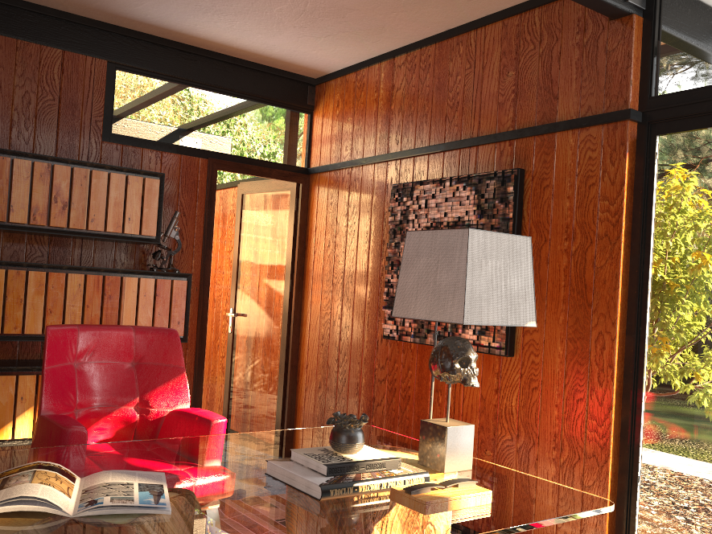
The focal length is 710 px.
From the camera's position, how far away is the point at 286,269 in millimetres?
4852

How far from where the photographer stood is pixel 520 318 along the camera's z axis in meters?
2.15

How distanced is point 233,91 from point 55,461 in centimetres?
300

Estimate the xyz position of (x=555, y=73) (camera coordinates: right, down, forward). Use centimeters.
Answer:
(90, -87, 324)

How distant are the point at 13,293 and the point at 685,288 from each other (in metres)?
3.01

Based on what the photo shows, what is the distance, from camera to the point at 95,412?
291 centimetres

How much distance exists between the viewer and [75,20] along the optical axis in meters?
3.87

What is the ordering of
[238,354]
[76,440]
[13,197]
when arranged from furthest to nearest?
1. [238,354]
2. [13,197]
3. [76,440]

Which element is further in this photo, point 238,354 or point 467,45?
point 238,354

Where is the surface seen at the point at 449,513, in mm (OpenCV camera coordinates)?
(230, 607, 1757)

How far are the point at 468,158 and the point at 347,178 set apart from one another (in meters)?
1.04

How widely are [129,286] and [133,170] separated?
0.62 m

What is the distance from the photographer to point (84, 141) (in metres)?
3.93

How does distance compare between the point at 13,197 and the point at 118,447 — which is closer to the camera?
the point at 118,447

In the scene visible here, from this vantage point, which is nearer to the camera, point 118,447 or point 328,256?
point 118,447

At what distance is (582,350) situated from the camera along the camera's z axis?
9.93 feet

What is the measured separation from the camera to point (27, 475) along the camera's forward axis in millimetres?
1666

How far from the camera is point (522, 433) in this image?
324cm

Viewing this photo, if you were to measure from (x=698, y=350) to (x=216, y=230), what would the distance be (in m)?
4.08

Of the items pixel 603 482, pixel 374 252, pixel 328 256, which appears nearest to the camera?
pixel 603 482

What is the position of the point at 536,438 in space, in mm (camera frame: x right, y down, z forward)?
(800, 763, 3182)

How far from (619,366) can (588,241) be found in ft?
1.75

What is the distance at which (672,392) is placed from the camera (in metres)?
2.78
